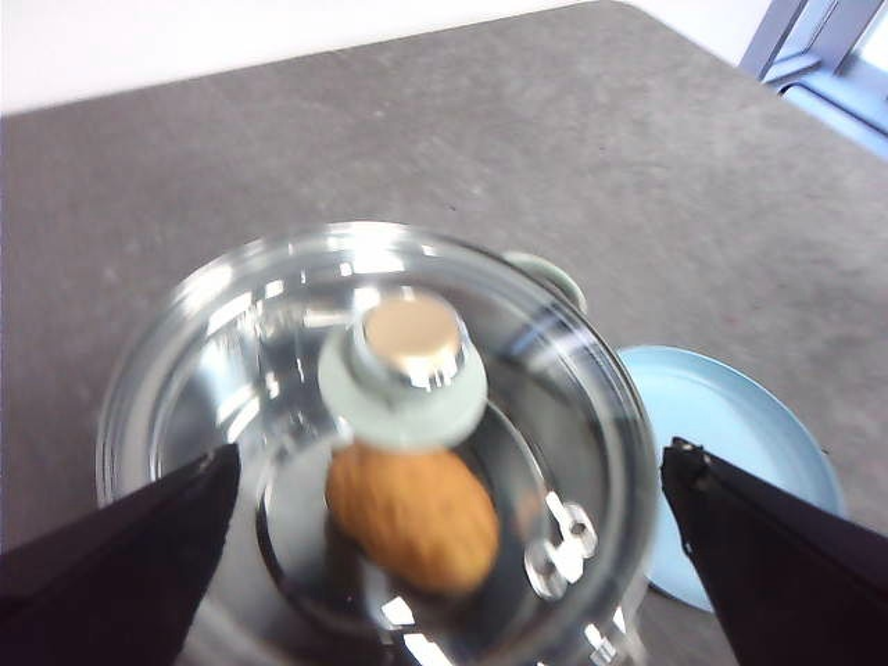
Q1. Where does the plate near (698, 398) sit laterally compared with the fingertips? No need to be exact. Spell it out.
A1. Right by eight inches.

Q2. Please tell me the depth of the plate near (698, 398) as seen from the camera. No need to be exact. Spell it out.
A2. Twenty inches.

